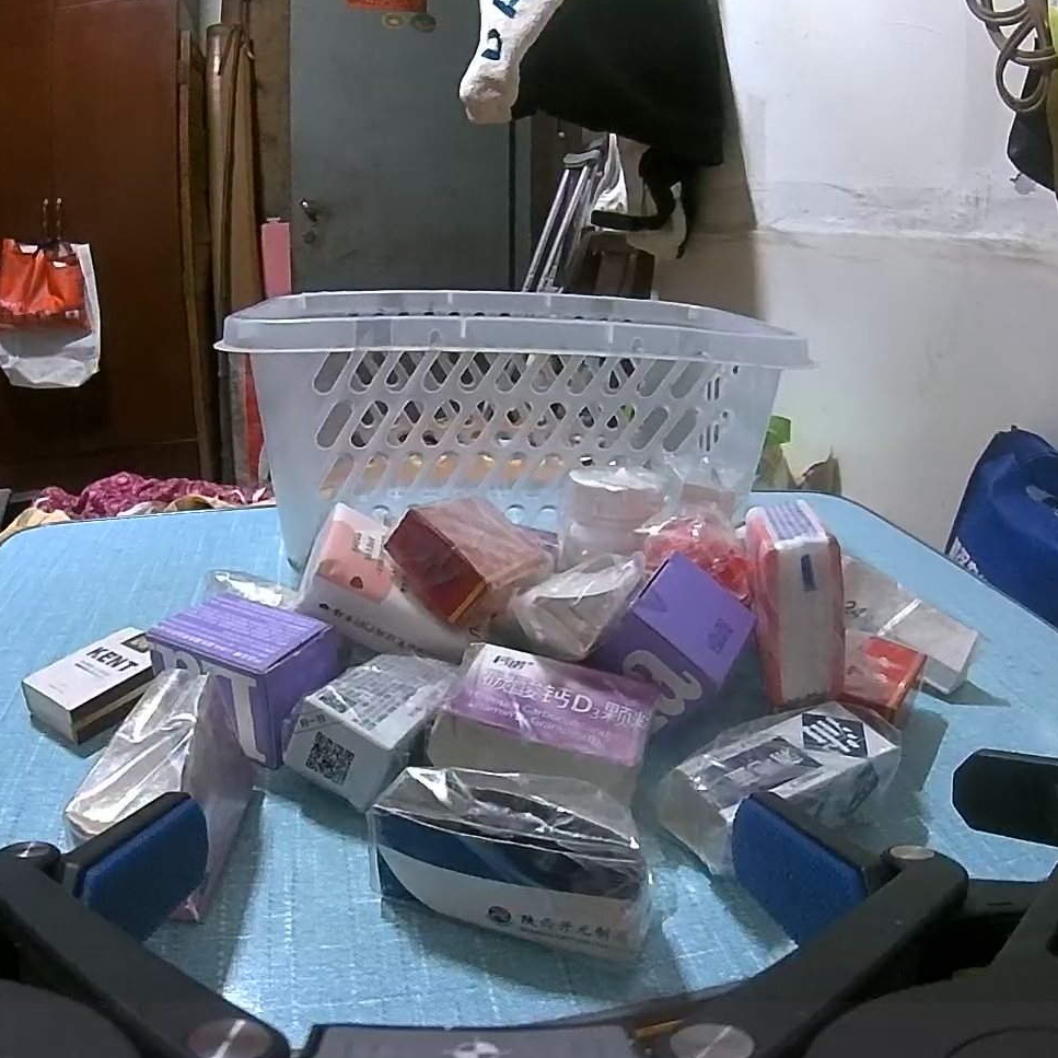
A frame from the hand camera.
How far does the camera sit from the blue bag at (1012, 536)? 63.7 centimeters
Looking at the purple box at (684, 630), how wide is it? 3.8 centimeters
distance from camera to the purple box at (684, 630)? 24.7 centimeters
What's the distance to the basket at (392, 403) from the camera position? 35.7 centimeters
